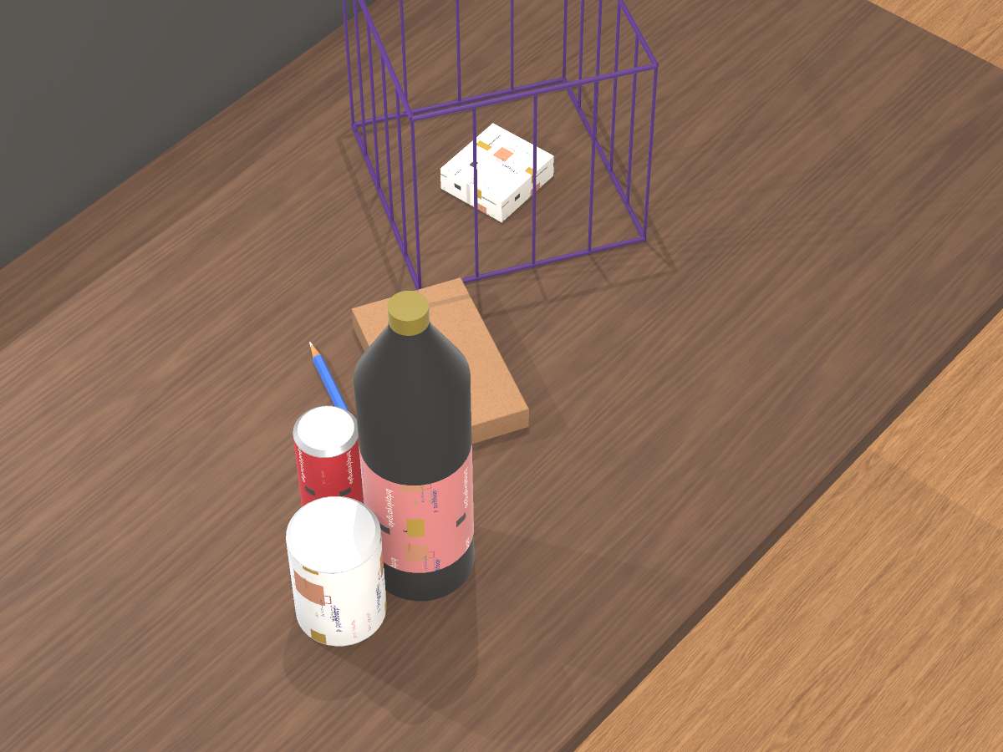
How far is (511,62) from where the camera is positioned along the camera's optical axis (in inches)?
83.95

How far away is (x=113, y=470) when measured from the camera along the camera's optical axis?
1852mm

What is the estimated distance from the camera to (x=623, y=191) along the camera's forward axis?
2065 mm

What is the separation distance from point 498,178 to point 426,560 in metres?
0.470

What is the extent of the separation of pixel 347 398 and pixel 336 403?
0.016 metres

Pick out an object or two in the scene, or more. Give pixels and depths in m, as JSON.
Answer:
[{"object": "bottle", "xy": [417, 451], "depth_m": 1.613}, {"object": "can", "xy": [337, 570], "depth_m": 1.652}]

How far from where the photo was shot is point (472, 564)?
178.0cm

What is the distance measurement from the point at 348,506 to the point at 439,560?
0.091 m

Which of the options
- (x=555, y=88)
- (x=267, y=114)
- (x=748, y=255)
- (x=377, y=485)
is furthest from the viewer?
(x=267, y=114)

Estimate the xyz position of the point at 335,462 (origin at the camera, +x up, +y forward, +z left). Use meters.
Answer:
(-0.069, 1.702, 0.131)

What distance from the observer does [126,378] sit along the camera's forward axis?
1920mm

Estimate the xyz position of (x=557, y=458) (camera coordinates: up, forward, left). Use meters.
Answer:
(-0.071, 1.860, -0.048)

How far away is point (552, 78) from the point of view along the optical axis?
2.178 metres

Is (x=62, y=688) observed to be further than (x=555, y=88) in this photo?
No

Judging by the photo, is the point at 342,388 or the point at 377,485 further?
the point at 342,388

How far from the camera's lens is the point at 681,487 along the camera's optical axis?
1838 mm

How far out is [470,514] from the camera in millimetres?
1725

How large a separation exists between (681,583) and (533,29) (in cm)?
70.8
